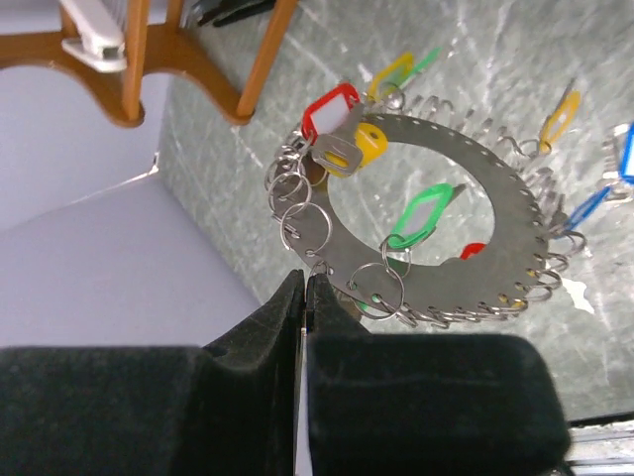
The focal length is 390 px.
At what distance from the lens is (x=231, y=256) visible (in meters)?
0.760

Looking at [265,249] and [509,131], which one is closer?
[509,131]

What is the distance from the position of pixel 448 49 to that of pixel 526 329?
0.290m

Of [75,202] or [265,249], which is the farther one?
[75,202]

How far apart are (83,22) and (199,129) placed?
0.287 meters

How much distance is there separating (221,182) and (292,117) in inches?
9.04

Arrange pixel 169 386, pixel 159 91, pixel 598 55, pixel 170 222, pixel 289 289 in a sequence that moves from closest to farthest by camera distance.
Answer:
pixel 169 386 < pixel 289 289 < pixel 598 55 < pixel 159 91 < pixel 170 222

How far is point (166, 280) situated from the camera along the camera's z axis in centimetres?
75.1

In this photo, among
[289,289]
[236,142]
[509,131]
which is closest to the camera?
[289,289]

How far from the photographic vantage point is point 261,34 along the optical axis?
0.467 m

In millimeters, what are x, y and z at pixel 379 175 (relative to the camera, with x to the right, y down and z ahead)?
(63, -68, 444)

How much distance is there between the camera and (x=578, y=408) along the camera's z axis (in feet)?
1.330

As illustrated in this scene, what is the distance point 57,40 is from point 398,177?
1.388 feet

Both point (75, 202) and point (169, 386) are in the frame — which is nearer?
point (169, 386)

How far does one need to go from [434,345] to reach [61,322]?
76.2 cm

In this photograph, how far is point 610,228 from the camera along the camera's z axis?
1.032 ft

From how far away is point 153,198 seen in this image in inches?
32.59

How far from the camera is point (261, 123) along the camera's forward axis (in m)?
0.539

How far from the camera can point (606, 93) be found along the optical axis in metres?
0.280

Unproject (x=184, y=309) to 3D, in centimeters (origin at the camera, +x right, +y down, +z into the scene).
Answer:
(-26.5, 14.2, 73.8)

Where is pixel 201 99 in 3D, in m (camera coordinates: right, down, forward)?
(-0.191, -0.211, 0.605)

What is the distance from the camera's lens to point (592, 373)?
37.9cm

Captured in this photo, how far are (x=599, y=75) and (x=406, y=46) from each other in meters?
0.160
